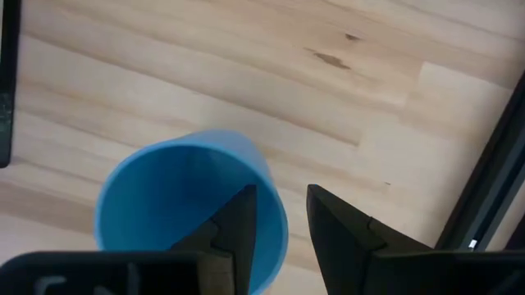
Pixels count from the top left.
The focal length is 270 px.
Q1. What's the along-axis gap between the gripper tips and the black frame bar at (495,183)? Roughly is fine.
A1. 9 cm

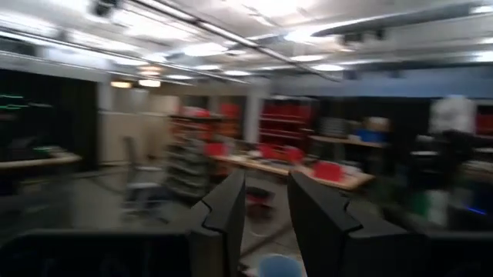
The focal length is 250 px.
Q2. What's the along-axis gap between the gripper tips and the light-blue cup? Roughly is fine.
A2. 21 cm

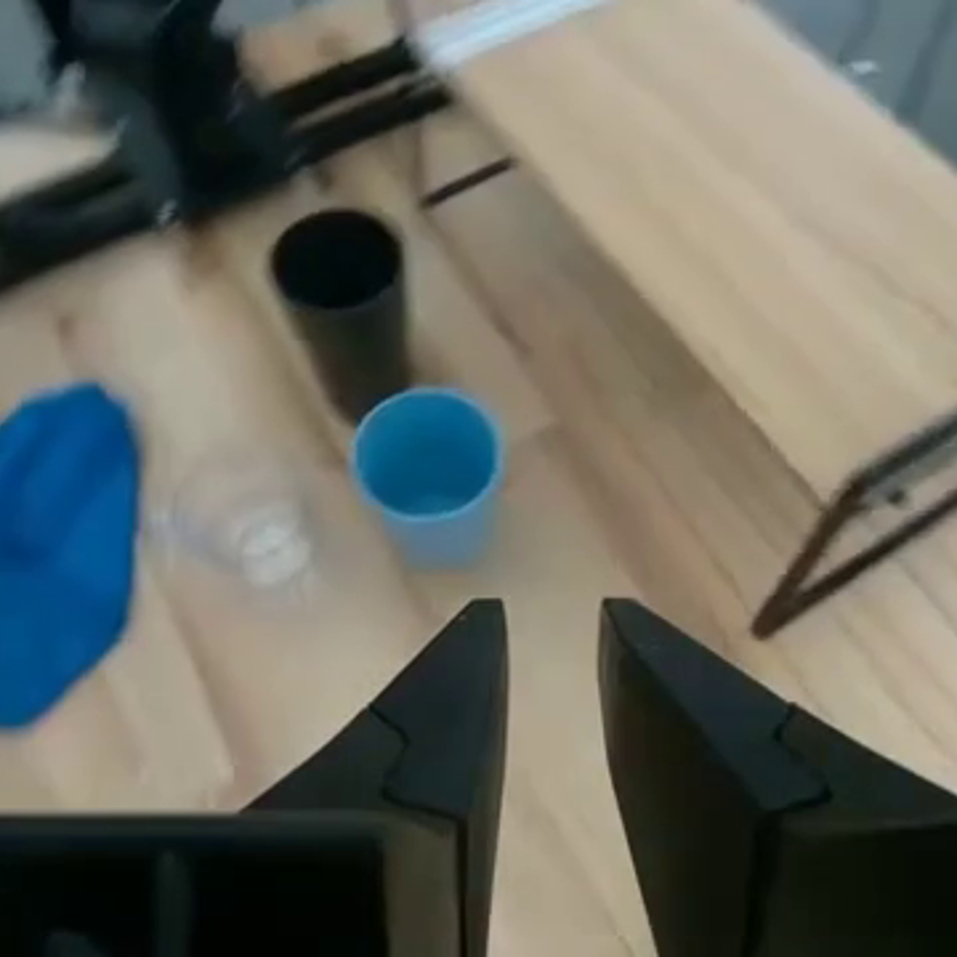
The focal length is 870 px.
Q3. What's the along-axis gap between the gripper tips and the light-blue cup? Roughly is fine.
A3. 39 cm

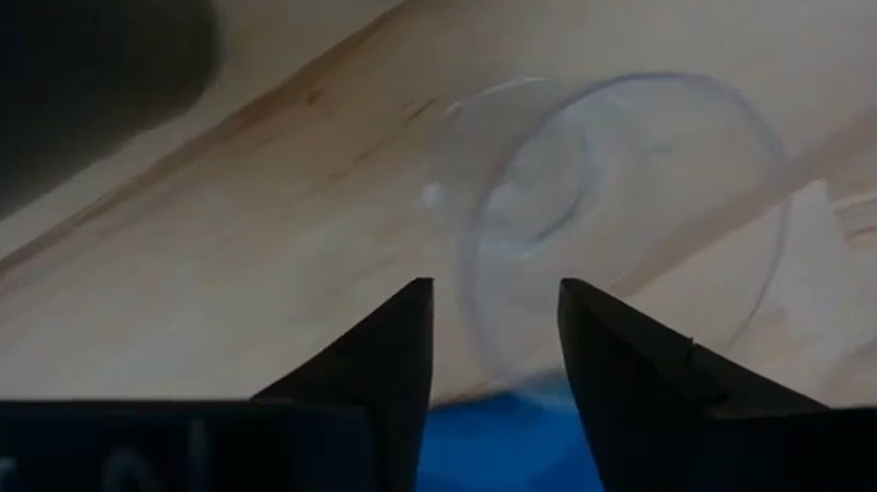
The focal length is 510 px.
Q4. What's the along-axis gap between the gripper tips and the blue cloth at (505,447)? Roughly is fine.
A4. 7 cm

